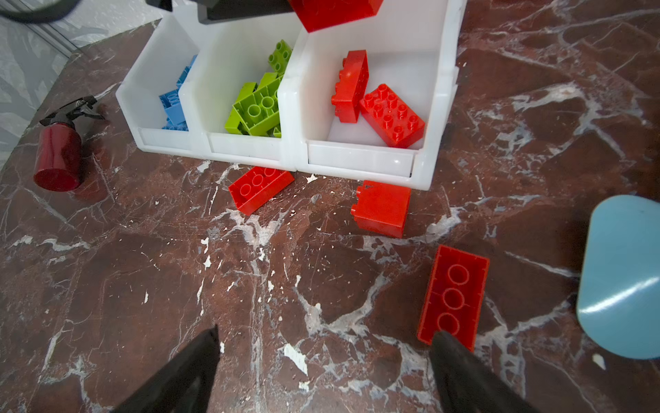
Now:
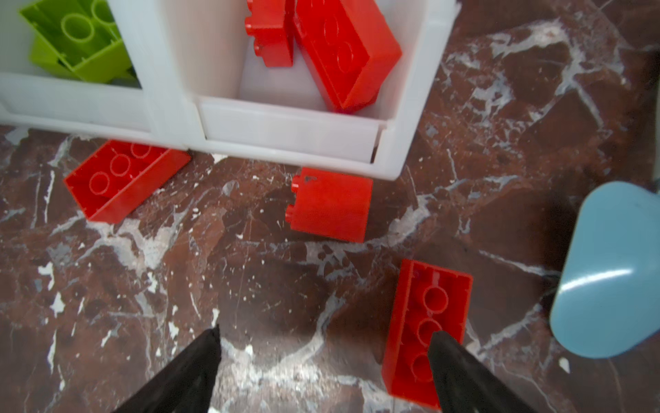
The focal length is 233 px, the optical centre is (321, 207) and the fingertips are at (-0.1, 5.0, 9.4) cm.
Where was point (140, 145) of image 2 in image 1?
[270, 169]
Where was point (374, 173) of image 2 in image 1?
[412, 184]
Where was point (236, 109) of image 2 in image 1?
[327, 146]
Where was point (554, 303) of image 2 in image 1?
[578, 299]
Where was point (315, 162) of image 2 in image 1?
[372, 177]
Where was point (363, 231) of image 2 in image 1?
[403, 220]
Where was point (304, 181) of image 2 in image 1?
[364, 188]
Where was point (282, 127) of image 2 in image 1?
[353, 155]
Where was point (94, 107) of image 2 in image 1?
[253, 148]
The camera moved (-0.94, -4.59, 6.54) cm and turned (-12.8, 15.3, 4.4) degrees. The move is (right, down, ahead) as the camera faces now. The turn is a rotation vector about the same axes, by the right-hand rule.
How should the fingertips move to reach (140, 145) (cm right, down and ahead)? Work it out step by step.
Match in image 1: (270, 169)
Lens distortion: small
Without the rotation = (270, 169) rotated by (12.8, -15.3, -4.4) degrees = (187, 112)
Shift in x = 187 − 140 = 47 px
Pixels from centre = 187 − 321 = -134 px
Depth = (focal length × move right − pixels from centre × move ahead) ÷ shift = (233 × (-0.94) − (-134) × 6.54) ÷ 47 = (-219.02 − (-876.36)) ÷ 47 = 657.34 ÷ 47 = 14.0 cm
Right of the camera ≈ -10.8 cm
Down from the camera ≈ -3.5 cm
From the fingertips = (right, down, depth) − fingertips = (-10.8, -3.5, 14.0) − (-0.1, 5.0, 9.4) = (-10.7, -8.5, 4.6) cm
Is that point where the fingertips would close? no
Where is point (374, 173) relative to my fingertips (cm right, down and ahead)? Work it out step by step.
Match in image 1: (412, 184)
Lens distortion: small
Without the rotation = (412, 184) rotated by (12.8, -15.3, -4.4) degrees = (344, 128)
Shift in y = 128 − 173 = -45 px
Pixels from centre = 128 − 207 = -79 px
Depth = (focal length × move down − pixels from centre × move ahead) ÷ shift = (233 × (-4.59) − (-79) × 6.54) ÷ (-45) = (-1069.47 − (-516.66)) ÷ (-45) = -552.81 ÷ (-45) = 12.3 cm
Right of the camera = (x − centre x) × depth ÷ focal length = (374 − 321) × 12.3 ÷ 233 = 2.8 cm
Down from the camera = (y − centre y) × depth ÷ focal length = (173 − 207) × 12.3 ÷ 233 = -1.8 cm
From the fingertips = (right, down, depth) − fingertips = (2.8, -1.8, 12.3) − (-0.1, 5.0, 9.4) = (2.9, -6.8, 2.9) cm
Is that point where the fingertips would close? no
